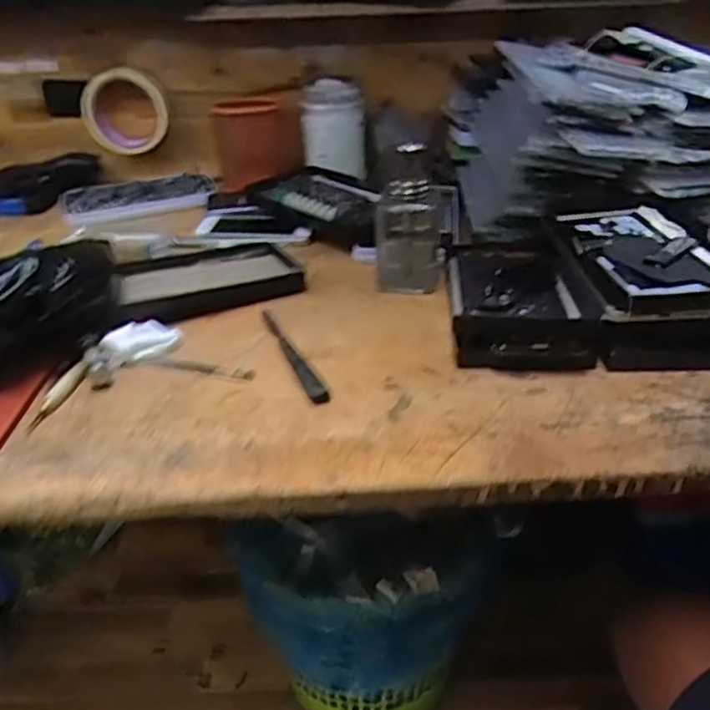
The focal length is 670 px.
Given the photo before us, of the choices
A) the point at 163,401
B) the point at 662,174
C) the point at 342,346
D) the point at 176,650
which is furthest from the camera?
the point at 176,650

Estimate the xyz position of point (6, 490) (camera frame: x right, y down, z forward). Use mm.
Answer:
(-207, 80, 394)

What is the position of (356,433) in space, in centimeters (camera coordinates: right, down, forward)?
(0.1, 5.0, 43.0)

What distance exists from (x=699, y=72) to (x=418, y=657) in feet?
1.95

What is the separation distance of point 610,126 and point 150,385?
42.7 cm

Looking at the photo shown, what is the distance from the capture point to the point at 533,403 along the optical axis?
0.45 meters

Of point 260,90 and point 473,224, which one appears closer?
point 473,224

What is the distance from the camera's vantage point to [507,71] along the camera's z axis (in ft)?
2.13

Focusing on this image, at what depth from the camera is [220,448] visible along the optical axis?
1.387 ft

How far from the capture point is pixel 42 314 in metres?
0.46

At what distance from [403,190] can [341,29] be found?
0.26 meters

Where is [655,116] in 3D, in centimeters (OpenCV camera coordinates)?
(24.9, -19.8, 55.1)

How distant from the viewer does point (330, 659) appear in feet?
2.12

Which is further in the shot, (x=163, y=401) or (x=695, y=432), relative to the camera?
(x=163, y=401)

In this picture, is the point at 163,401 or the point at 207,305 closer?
the point at 163,401

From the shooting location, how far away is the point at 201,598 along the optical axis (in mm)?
954

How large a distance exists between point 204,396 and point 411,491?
168mm

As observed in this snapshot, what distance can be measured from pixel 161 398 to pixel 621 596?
813mm

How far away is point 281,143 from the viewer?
31.01 inches

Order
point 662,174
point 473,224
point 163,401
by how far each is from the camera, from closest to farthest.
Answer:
point 163,401 < point 662,174 < point 473,224

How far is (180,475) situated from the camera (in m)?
0.40

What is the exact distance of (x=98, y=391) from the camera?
1.556ft

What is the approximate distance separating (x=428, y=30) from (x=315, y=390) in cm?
46.2
